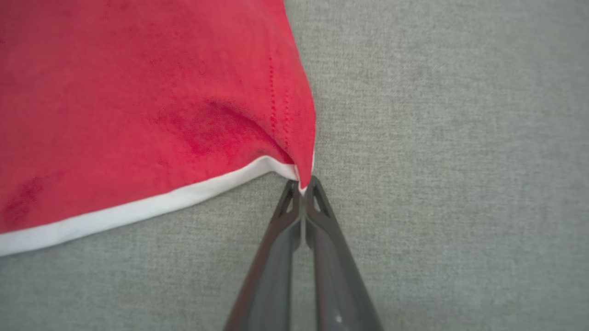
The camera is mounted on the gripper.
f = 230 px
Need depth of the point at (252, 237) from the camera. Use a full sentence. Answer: Measured from the camera, the point at (252, 237) is 0.10 meters away.
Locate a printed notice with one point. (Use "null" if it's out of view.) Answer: null
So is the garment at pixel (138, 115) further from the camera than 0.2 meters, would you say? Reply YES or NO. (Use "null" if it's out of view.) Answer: NO
